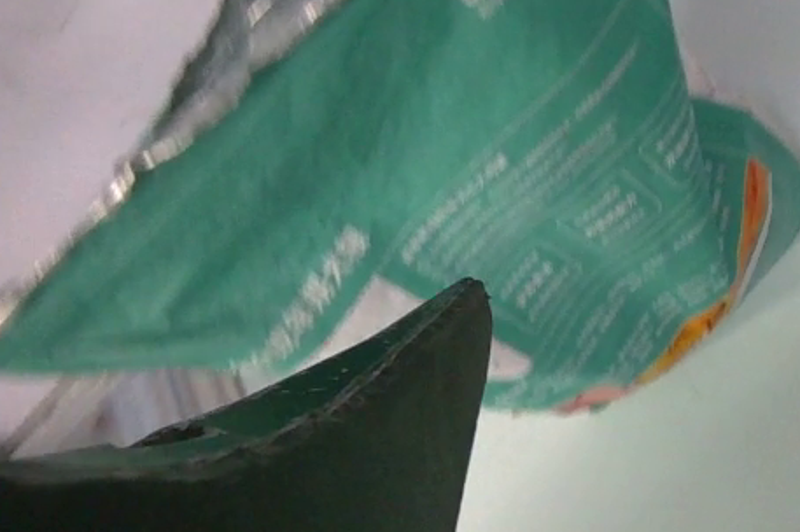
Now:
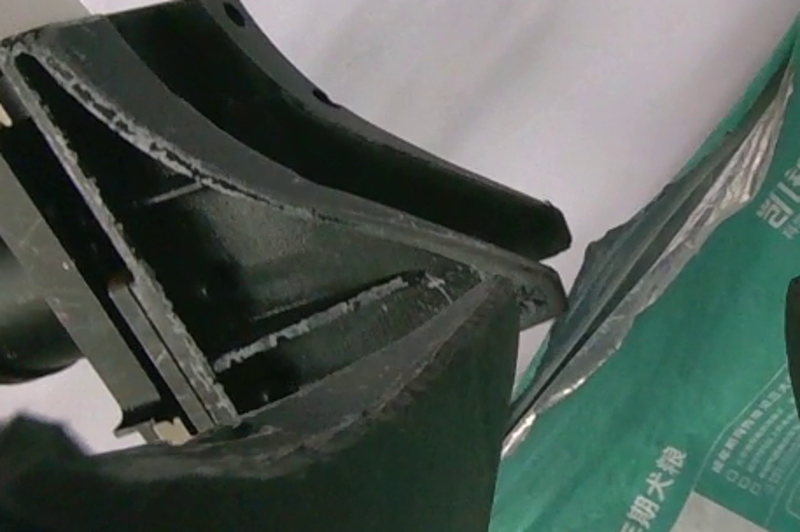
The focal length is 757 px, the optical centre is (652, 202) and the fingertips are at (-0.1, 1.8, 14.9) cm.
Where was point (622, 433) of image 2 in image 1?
[284, 209]
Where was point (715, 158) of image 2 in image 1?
out of view
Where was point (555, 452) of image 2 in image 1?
[190, 219]
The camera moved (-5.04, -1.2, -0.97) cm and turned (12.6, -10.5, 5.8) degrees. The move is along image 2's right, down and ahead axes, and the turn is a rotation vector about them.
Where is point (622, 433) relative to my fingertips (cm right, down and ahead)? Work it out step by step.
Match in image 1: (284, 209)
Lens distortion: small
Corrected for the turn = (284, 209) rotated by (-12.6, 10.5, -5.8) degrees = (446, 402)
Disparity in x = 446 - 622 = -176 px
Pixels from centre = 446 - 652 = -206 px
Depth = (focal length * move right - pixels from centre * move ahead) / disparity = (757 * (-5.04) - (-206) * (-0.97)) / (-176) = (-3815.28 - 199.82) / (-176) = -4015.1 / (-176) = 22.8 cm
Right of the camera = (x - centre x) * depth / focal length = (622 - 652) * 22.8 / 757 = -0.9 cm
Down from the camera = (y - centre y) * depth / focal length = (433 - 202) * 22.8 / 757 = 7.0 cm
Offset = (right, down, depth) - fingertips = (-0.9, 7.0, 22.8) - (-0.1, 1.8, 14.9) = (-0.8, 5.2, 7.9) cm
Is that point where the fingertips would close? no
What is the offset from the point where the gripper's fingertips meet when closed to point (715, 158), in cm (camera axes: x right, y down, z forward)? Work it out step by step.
Match in image 1: out of view, so can't triangulate
Estimated depth ≈ 19.7 cm
Right of the camera = (x - centre x) * depth / focal length = (715 - 652) * 19.7 / 757 = 1.6 cm
Down from the camera = (y - centre y) * depth / focal length = (158 - 202) * 19.7 / 757 = -1.1 cm
Offset = (right, down, depth) - fingertips = (1.6, -1.1, 19.7) - (-0.1, 1.8, 14.9) = (1.7, -2.9, 4.8) cm
Is that point where the fingertips would close? no
